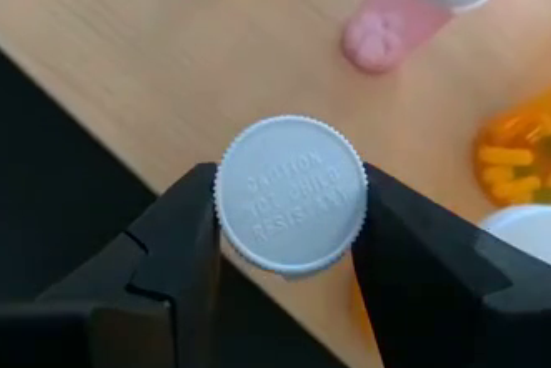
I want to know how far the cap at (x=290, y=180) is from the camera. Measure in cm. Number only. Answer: 9.2
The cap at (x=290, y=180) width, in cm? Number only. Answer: 2.6
